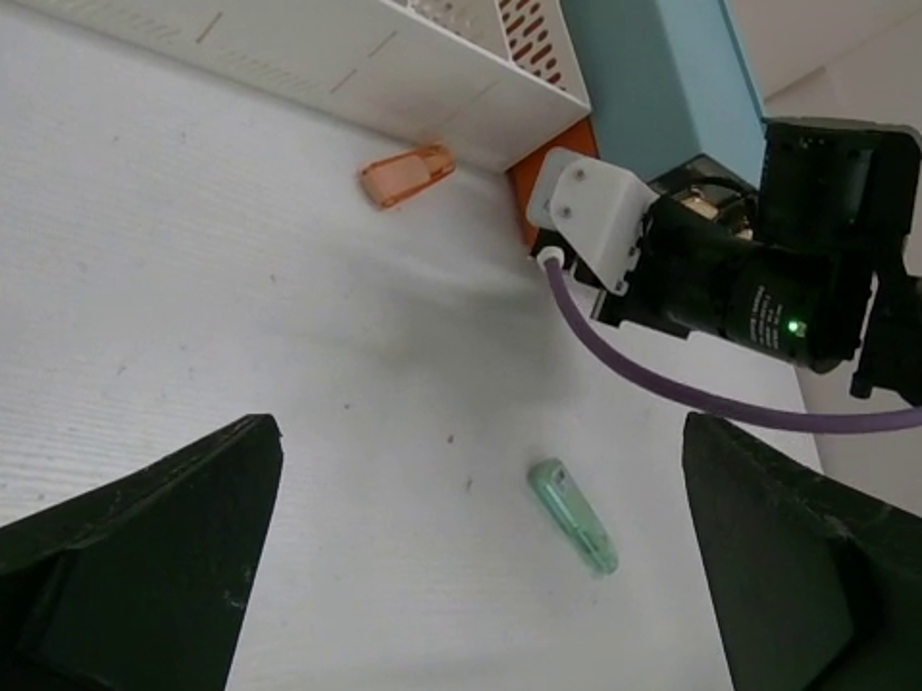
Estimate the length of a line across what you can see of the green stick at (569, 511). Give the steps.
Physical span ≈ 8.6 cm
Endpoints: (538, 462), (609, 573)
Apparent span = √((609 - 538)² + (573 - 462)²) = 132 px
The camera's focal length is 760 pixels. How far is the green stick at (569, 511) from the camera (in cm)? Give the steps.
Depth = focal length · physical span / apparent span = 760 · 8.6 / 132 = 49.5 cm
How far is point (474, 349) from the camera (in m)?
0.469
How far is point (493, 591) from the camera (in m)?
0.409
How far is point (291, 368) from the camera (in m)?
0.363
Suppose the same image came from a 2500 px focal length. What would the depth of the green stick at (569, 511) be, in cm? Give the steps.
Depth = focal length · physical span / apparent span = 2500 · 8.6 / 132 = 162.9 cm
